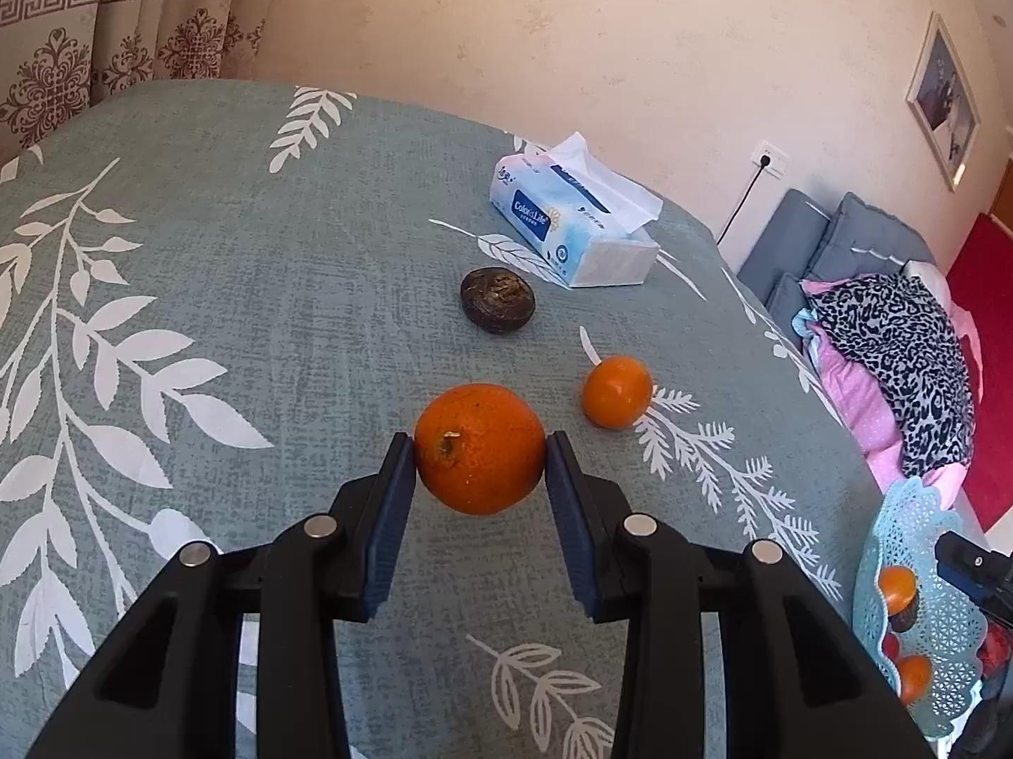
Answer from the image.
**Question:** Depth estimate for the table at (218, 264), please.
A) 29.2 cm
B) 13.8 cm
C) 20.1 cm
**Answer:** C)

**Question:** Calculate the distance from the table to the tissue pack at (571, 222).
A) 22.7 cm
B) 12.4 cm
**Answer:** A)

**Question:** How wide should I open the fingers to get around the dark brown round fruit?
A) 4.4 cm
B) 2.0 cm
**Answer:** A)

